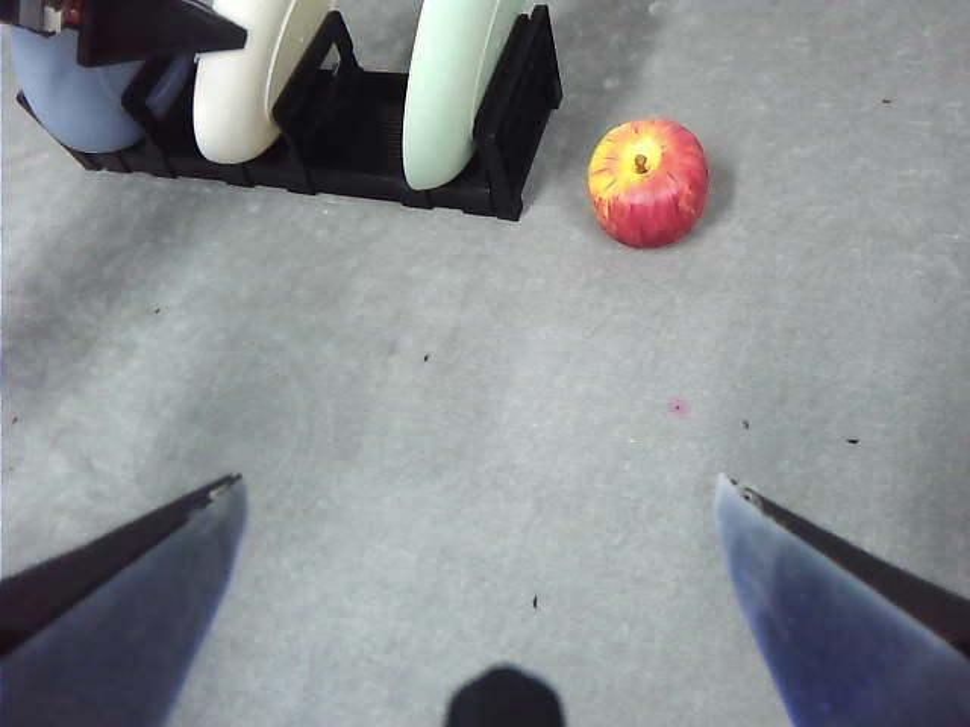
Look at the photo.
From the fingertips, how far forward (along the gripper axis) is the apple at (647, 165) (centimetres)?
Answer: 29.2cm from the fingertips.
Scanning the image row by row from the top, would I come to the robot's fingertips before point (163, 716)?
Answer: Yes.
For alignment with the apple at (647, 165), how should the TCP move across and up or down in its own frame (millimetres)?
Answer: Shift 87mm right and 35mm up.
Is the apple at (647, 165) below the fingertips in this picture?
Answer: No.
